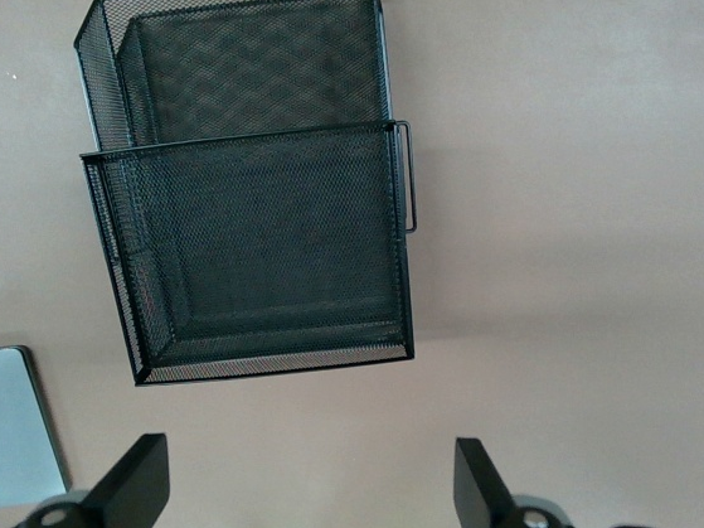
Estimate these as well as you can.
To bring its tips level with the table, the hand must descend 15.5 inches.
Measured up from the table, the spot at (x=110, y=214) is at 5.1 inches.
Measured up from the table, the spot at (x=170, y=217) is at 0.8 inches.
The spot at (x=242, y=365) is 5.7 inches above the table.
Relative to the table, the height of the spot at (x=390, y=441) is 0.0 inches.
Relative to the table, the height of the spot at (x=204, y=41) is 0.0 inches.
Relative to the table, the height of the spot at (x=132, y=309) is 5.2 inches.
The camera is 21.1 inches above the table.
